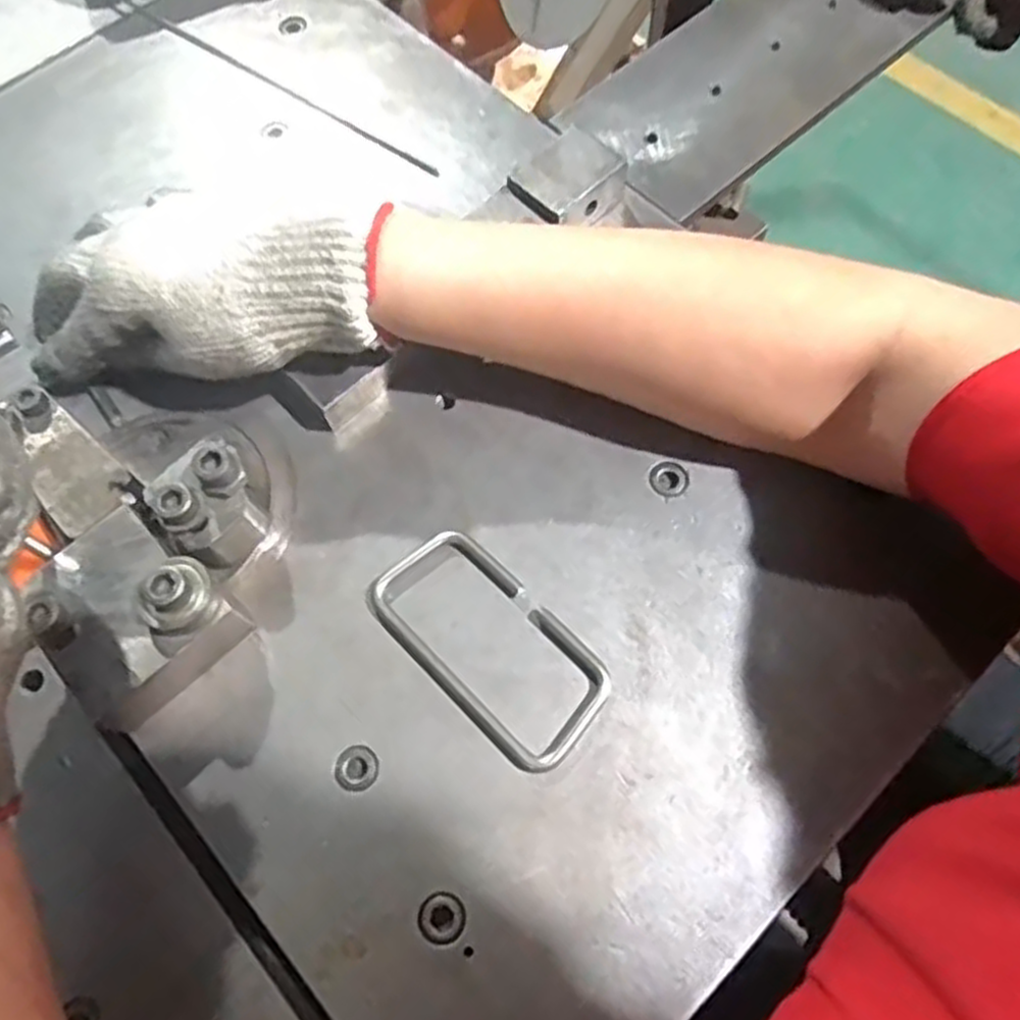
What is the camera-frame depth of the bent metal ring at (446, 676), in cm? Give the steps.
Edges: (403, 559), (582, 738)
True span across the line of sight ~ 10.5 cm
Apparent span = sqrt((582 - 403)**2 + (738 - 559)**2) = 253 px
Focal length ~ 780 px
Distance from the camera = focal length * true span / apparent span = 780 * 10.5 / 253 = 32.4 cm
